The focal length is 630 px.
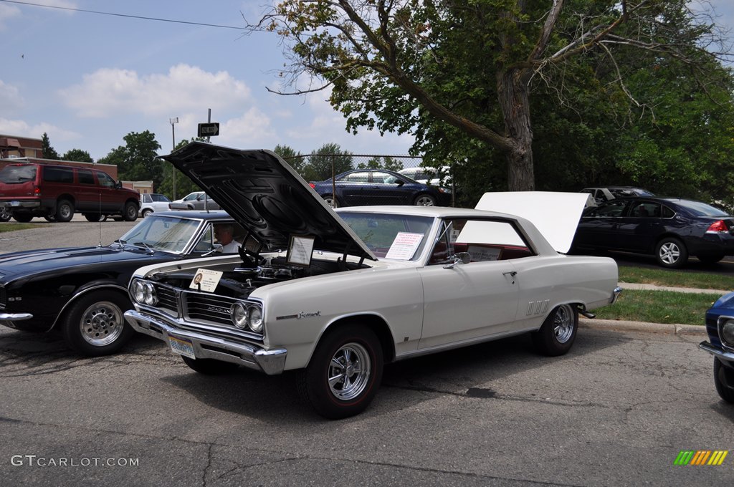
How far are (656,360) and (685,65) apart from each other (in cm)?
1070

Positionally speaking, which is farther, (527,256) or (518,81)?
(518,81)

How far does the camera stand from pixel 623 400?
505 centimetres

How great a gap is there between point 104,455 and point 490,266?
11.3 feet

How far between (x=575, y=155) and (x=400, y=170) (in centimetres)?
533

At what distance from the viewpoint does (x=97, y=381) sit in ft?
17.5

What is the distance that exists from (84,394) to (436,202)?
1401 cm

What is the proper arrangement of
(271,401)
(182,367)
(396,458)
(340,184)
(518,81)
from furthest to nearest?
(340,184), (518,81), (182,367), (271,401), (396,458)

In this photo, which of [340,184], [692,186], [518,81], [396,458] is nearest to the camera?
[396,458]

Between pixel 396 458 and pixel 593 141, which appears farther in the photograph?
pixel 593 141

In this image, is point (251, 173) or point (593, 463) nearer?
point (593, 463)

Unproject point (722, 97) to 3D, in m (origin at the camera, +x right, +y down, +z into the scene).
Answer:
(13.11, -5.41, 23.23)

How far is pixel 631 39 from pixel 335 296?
40.6ft

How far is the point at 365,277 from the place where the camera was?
183 inches

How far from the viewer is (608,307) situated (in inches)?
336

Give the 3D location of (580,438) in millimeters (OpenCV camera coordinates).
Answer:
(1429, 1309, 4219)

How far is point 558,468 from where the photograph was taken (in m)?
3.74

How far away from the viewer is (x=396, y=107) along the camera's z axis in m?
17.4

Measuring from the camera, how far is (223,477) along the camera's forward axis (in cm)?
353

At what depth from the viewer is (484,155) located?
1720 cm

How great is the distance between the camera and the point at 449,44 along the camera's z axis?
16.7 metres

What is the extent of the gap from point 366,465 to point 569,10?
21249 mm

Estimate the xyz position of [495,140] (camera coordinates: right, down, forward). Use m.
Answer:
(2.76, -2.20, 13.49)
